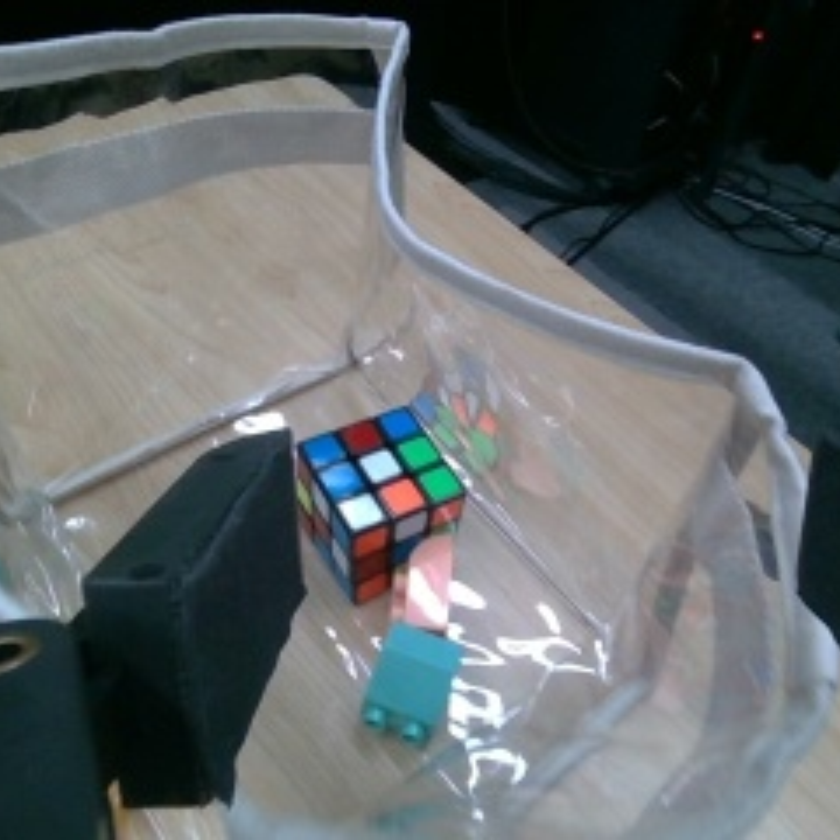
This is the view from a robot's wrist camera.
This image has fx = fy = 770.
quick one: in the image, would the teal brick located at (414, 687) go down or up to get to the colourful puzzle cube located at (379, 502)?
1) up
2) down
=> 1
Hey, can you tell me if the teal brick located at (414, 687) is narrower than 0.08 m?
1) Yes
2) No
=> 1
